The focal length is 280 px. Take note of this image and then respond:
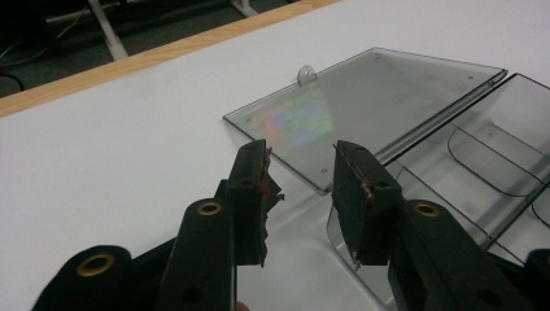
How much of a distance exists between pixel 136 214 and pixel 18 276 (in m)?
0.068

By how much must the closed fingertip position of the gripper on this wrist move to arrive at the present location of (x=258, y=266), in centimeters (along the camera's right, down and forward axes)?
(-1.9, 5.6, 4.9)

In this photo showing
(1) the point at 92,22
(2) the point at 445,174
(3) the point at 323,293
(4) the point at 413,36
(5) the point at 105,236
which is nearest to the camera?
(3) the point at 323,293

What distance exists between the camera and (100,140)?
22.5 centimetres

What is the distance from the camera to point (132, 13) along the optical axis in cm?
166.5

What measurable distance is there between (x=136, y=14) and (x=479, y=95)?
1.934 m

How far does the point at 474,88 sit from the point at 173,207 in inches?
8.70

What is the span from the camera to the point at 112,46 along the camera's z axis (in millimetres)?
1403

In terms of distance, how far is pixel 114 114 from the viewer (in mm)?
244

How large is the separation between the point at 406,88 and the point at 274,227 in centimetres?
18.6

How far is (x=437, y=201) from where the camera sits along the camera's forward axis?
186 millimetres

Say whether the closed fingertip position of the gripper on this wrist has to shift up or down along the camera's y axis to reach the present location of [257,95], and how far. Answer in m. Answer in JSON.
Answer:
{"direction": "up", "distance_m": 0.063}

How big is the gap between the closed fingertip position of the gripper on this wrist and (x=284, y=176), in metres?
0.088

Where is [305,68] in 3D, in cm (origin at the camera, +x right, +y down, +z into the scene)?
(3.1, -8.9, 28.4)

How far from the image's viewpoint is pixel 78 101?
0.255 m

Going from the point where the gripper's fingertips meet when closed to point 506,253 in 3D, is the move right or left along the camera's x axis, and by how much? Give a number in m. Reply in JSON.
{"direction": "right", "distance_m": 0.127}

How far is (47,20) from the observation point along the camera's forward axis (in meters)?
1.414

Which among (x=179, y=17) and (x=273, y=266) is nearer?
(x=273, y=266)

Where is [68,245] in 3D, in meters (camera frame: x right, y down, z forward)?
(-0.127, 0.055, 0.171)

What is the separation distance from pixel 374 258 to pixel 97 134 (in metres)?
0.234

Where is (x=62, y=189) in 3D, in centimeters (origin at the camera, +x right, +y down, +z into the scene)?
(-14.9, 2.4, 19.6)

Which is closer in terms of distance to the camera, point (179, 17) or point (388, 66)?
point (388, 66)

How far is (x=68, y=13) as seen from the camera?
1.496m

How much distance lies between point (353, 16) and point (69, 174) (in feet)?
1.150

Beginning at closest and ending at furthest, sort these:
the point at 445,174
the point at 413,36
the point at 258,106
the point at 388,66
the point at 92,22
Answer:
the point at 445,174
the point at 258,106
the point at 388,66
the point at 413,36
the point at 92,22

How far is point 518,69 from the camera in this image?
11.20 inches

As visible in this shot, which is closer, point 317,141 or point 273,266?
point 273,266
